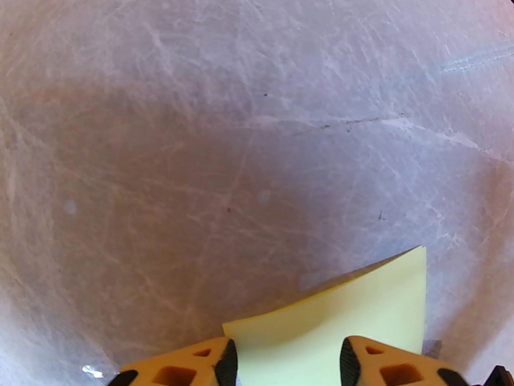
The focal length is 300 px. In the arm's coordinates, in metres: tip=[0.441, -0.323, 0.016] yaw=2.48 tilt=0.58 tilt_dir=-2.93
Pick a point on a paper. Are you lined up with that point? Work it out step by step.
Paper: pixel (289, 349)
Going straight down, the gripper lands at: (258, 329)
Gap right in the picture ≈ 0.012 m
Gap up in the picture ≈ -0.012 m
Picture right, in the arm's axes = (cos(yaw), sin(yaw)) = (cos(2.48), sin(2.48)) = (-0.789, 0.614)
Picture up, in the arm's axes = (-sin(yaw), cos(yaw)) = (-0.614, -0.789)
Move = gap right * picture right + gap up * picture up = 0.012 * (-0.789, 0.614) + (-0.012) * (-0.614, -0.789) = (-0.002, 0.017) m
New position = tip + move = (0.441, -0.323) + (-0.002, 0.017) = (0.439, -0.306) m
Length of the move = sqrt((-0.002)^2 + 0.017^2) = 0.017 m
Lined up (within 0.02 m)? 0.017 < 0.02, so yes
